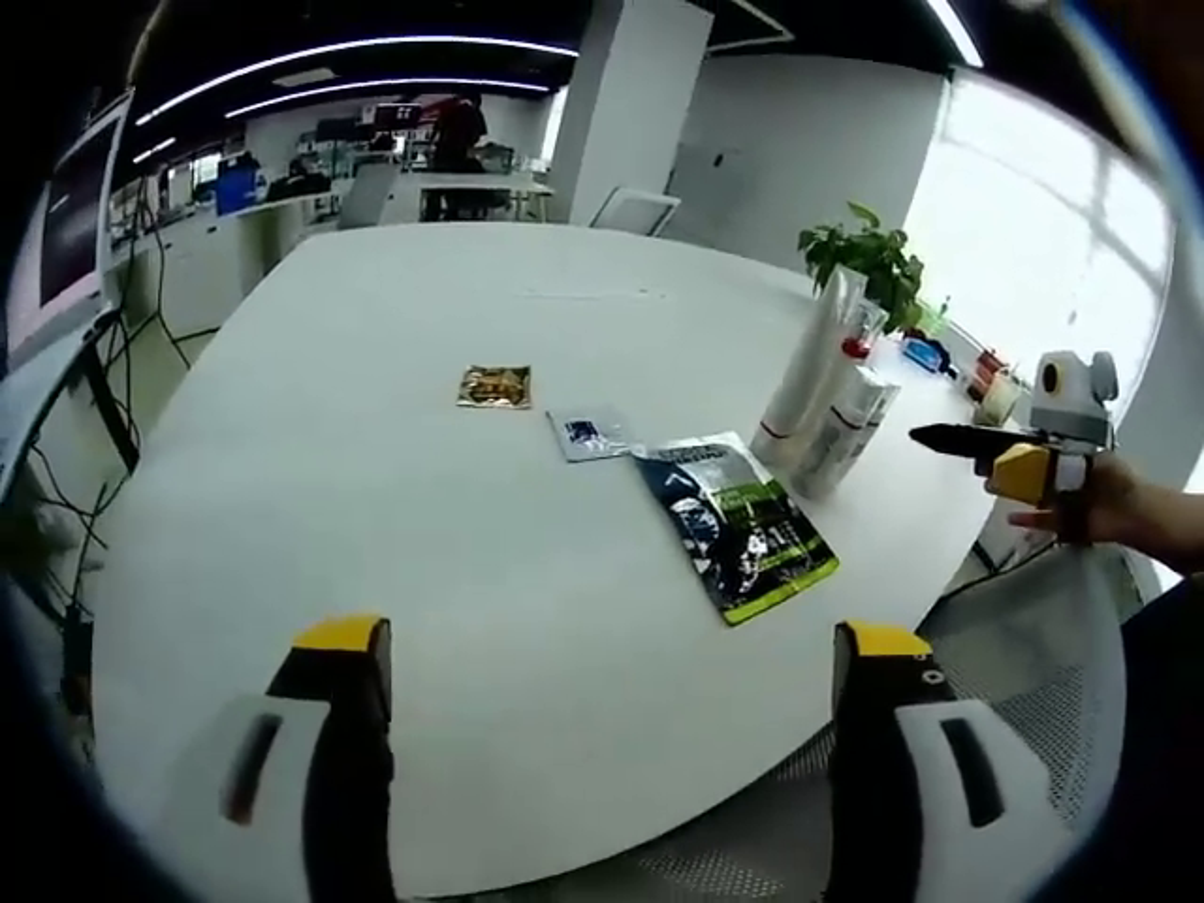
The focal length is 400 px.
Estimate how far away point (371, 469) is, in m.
0.246
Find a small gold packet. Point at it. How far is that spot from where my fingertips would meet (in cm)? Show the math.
Where the fingertips would meet: pixel (602, 603), depth ≈ 12.4 cm
Small gold packet: pixel (497, 388), depth ≈ 34.7 cm
Forward = object depth - fingertip depth = 34.7 - 12.4 = 22.3 cm
Right of the fingertips ≈ -10.0 cm
Down from the fingertips ≈ -10.6 cm
Total distance = sqrt(forward^2 + right^2 + down^2) = sqrt(22.3^2 + (-10.0)^2 + (-10.6)^2) = 26.6 cm
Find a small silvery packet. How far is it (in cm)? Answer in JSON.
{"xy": [591, 435], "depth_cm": 32.5}
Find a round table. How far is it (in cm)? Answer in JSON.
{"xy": [339, 490], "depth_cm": 22.5}
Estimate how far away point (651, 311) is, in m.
0.582
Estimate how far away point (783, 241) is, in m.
2.434
